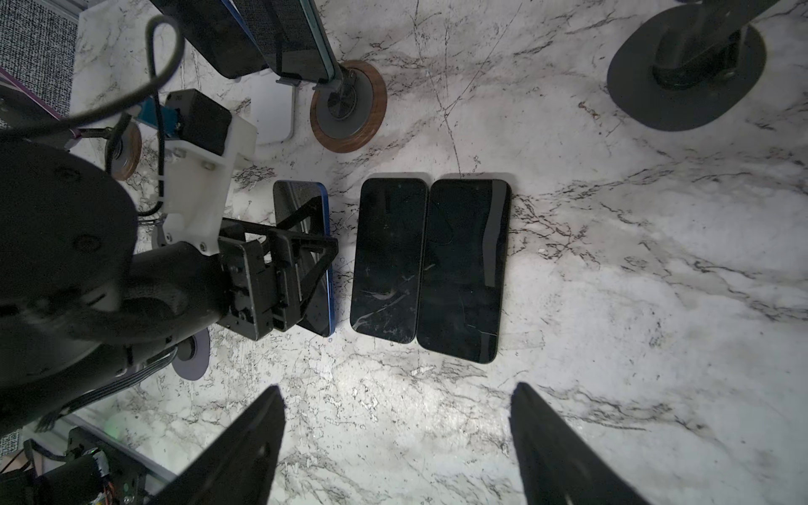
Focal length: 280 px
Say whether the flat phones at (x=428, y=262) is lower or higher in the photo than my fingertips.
Higher.
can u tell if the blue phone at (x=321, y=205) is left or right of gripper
left
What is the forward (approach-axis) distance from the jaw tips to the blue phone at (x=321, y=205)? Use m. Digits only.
0.215
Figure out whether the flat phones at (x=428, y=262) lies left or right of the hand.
right
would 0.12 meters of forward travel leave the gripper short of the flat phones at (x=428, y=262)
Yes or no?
Yes.
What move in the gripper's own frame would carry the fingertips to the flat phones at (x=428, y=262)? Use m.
right 0.036, down 0.045, forward 0.162
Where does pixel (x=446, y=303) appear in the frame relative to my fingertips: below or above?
Above.
